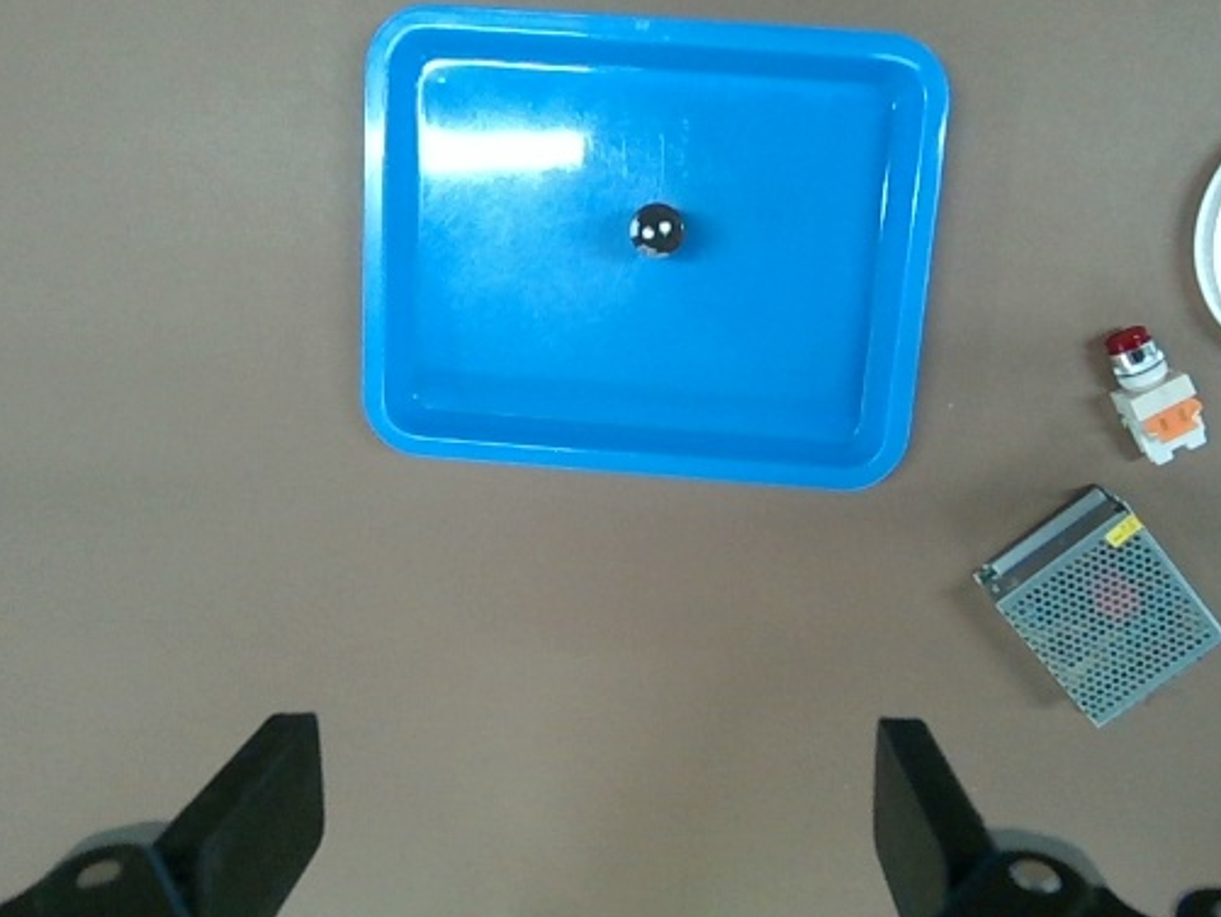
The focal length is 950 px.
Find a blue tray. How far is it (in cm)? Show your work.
Pixel: (529, 336)
Endpoints: (366, 228), (927, 265)
Apparent span = √((927 - 366)² + (265 - 228)²) = 562 px
Real span ≈ 33.0 cm
Depth = focal length · real span / apparent span = 950 · 33.0 / 562 = 55.8 cm
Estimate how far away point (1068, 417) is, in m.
0.590
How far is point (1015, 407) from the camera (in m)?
0.590
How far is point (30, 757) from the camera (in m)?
0.668
